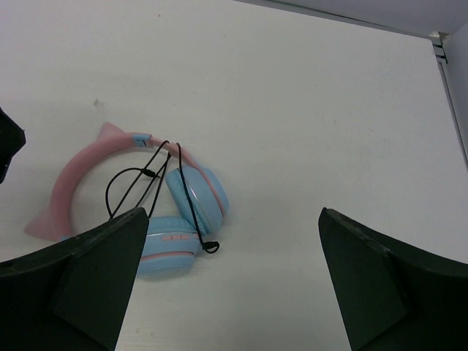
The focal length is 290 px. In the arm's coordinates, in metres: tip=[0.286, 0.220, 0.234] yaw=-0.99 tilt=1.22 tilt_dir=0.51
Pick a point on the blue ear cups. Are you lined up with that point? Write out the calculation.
Blue ear cups: at (196, 191)
Going straight down, the gripper lands at: (203, 251)
Error right in the picture ≈ -0.012 m
Error up in the picture ≈ 0.060 m
Picture right, in the arm's axes = (cos(yaw), sin(yaw)) = (cos(-0.99), sin(-0.99)) = (0.549, -0.836)
Picture up, in the arm's axes = (-sin(yaw), cos(yaw)) = (0.836, 0.549)
Move = error right · picture right + error up · picture up = -0.012 · (0.549, -0.836) + 0.060 · (0.836, 0.549) = (0.044, 0.043) m
Target = tip + move = (0.286, 0.220) + (0.044, 0.043) = (0.330, 0.263) m
Distance to move = √(0.044² + 0.043²) = 0.062 m
Lined up (within 0.02 m)? 0.062 ≥ 0.02, so no
